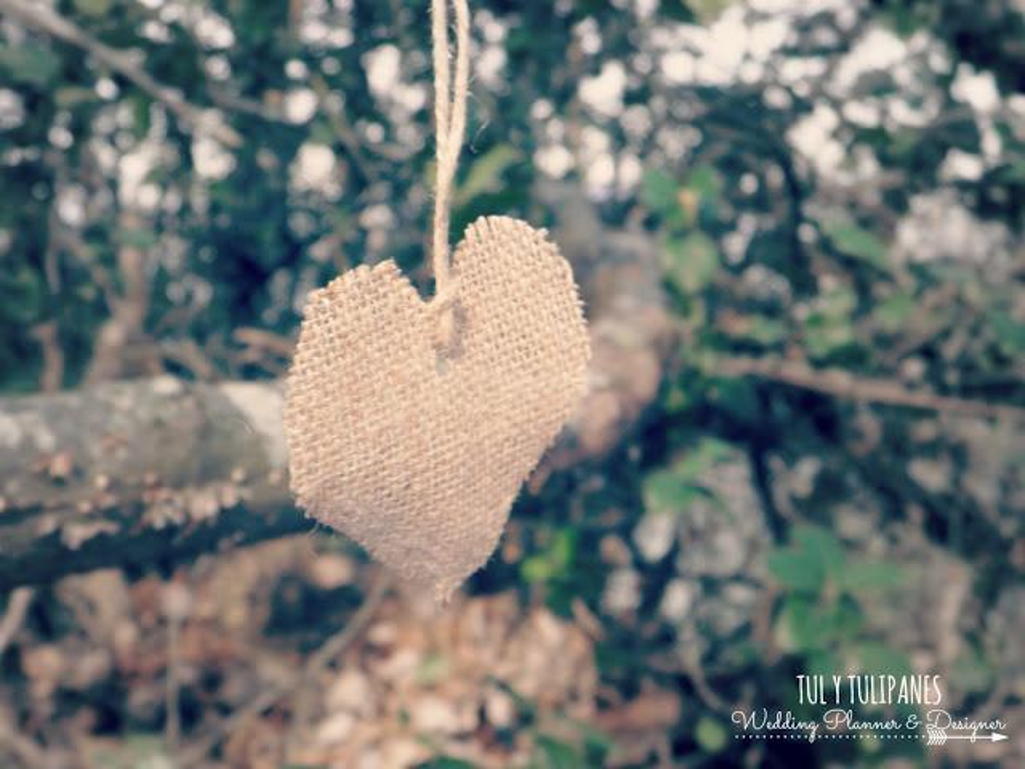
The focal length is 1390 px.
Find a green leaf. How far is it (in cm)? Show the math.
Pixel: (692, 261)
Endpoints: (684, 292), (699, 233)
Span in pixels = √((699 − 684)² + (292 − 233)²) = 61 px
Physical span ≈ 4.0 cm
Distance = focal length × physical span / span in pixels = 1390 × 4.0 / 61 = 91.1 cm
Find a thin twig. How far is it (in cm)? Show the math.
Pixel: (301, 673)
Endpoints: (183, 764), (391, 583)
Span in pixels = √((391 − 183)² + (764 − 583)²) = 276 px
Physical span ≈ 20.1 cm
Distance = focal length × physical span / span in pixels = 1390 × 20.1 / 276 = 101.2 cm
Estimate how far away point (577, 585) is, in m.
0.90
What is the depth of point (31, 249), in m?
0.92
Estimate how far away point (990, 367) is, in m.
1.01
